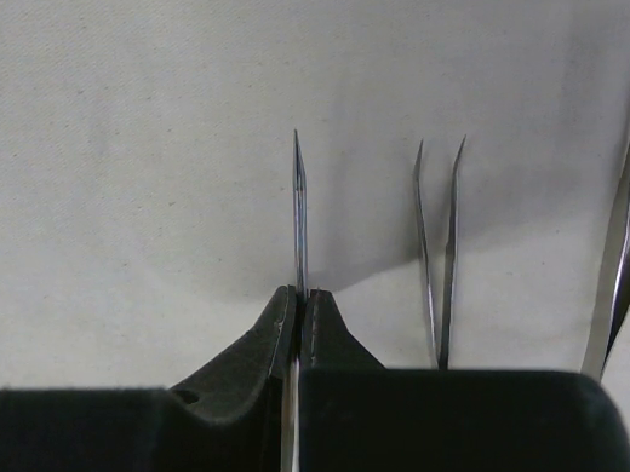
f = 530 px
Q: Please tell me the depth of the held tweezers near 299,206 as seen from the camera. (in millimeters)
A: about 148 millimeters
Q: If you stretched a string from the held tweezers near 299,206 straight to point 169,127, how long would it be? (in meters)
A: about 0.041 meters
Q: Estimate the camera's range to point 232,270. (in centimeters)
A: about 15.6 centimeters
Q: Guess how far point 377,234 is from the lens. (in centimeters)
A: about 15.5 centimeters
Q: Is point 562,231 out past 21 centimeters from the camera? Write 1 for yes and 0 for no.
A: 0
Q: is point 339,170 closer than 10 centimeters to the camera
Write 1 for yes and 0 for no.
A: 0
